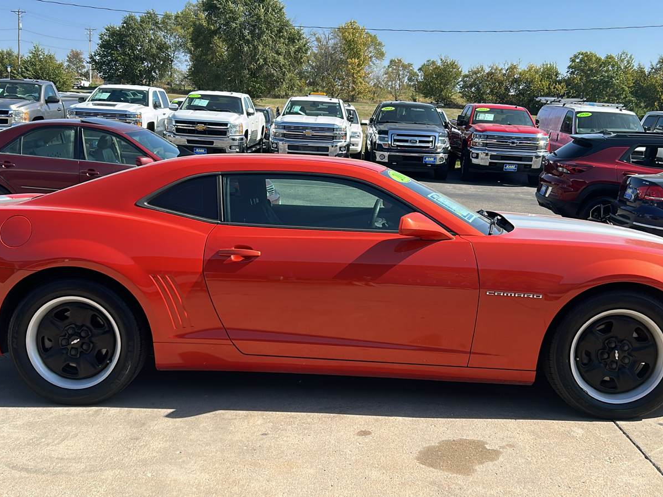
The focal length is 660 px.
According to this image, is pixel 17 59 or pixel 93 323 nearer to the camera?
pixel 93 323

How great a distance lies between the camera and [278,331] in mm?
3809

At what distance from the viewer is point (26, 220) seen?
3.90m

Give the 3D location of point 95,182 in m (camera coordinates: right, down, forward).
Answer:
(-1.47, -0.41, 4.08)

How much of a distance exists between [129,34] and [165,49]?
462 cm

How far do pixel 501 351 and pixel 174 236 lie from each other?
200 centimetres

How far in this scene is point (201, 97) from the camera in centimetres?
1924

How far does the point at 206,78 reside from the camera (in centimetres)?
5147

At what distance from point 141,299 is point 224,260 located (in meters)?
0.53

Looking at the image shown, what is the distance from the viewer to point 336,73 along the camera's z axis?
59003 mm

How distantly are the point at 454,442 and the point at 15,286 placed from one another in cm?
267

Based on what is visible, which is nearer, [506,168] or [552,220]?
[552,220]

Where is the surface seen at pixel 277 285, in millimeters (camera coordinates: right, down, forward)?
(-310, 212, 3742)

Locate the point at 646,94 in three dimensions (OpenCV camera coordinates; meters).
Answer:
(19.18, -9.41, 40.21)

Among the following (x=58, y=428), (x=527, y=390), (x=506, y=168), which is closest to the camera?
(x=58, y=428)

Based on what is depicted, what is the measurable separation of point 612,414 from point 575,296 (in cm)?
75

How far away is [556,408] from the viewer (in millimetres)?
4016

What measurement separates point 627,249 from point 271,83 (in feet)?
161

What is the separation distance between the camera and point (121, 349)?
151 inches

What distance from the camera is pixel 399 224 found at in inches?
147

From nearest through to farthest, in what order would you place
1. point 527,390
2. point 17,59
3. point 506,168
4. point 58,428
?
point 58,428 → point 527,390 → point 506,168 → point 17,59

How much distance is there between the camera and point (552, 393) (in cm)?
427

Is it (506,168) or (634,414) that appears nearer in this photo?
(634,414)
